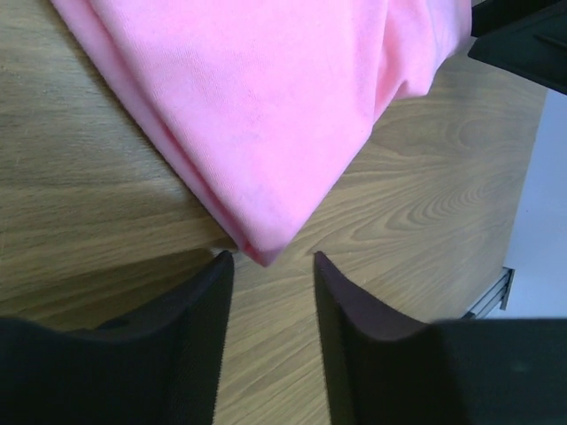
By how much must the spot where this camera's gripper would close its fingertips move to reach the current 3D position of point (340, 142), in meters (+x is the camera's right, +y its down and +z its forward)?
(0.033, -0.054, 0.022)

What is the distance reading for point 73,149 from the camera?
106 millimetres

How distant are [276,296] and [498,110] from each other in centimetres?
36.6

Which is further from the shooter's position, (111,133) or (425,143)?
(425,143)

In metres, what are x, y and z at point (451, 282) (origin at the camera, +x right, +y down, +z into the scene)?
(0.208, 0.083, 0.435)

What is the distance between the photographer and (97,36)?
0.10 m

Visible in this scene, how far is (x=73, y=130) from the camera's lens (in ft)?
0.34

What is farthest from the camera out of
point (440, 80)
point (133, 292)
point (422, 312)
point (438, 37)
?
point (422, 312)

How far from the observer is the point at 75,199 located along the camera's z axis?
0.359 ft

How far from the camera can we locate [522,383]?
30 mm

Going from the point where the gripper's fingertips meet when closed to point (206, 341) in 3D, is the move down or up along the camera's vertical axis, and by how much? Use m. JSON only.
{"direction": "down", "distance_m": 0.020}

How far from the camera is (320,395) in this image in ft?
0.85

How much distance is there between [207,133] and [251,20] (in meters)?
0.04

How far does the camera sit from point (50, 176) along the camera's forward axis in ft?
0.34

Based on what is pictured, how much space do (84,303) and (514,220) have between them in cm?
71.0

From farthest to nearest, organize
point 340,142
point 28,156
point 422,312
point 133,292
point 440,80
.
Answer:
1. point 422,312
2. point 440,80
3. point 340,142
4. point 133,292
5. point 28,156

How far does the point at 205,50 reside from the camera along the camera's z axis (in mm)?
111

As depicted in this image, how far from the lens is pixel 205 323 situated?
0.10 meters

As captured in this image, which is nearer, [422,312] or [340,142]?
[340,142]

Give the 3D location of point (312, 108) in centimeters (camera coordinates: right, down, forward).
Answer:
(1.2, -4.8, 15.3)

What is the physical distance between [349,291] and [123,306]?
0.09 meters

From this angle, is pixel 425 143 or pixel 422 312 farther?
pixel 422 312

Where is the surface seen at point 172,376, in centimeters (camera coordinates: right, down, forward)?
(-2.4, 3.3, 7.2)

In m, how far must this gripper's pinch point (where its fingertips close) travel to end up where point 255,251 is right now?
0.009

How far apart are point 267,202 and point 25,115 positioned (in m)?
0.09

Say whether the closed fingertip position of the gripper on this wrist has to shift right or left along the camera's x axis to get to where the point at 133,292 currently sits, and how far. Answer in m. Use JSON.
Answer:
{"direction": "left", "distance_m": 0.052}

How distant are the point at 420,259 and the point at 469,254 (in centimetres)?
16.9
